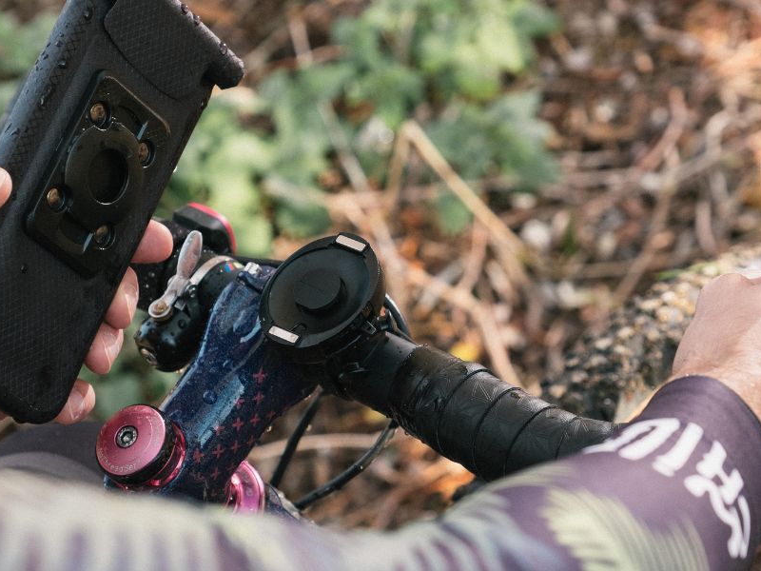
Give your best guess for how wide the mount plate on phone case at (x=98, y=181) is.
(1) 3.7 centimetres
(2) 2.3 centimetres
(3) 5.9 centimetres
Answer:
1
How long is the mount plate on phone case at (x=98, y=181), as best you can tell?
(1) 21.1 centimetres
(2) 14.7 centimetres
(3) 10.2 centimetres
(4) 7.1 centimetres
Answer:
4
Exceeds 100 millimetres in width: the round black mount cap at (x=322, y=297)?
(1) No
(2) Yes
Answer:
1
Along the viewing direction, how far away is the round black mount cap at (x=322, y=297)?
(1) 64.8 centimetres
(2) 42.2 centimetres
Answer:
2
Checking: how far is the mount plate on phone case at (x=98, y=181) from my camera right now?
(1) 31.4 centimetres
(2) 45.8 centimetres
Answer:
2
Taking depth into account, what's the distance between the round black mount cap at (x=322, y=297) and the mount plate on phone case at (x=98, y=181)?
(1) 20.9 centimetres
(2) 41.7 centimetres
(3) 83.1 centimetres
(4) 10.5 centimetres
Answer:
4
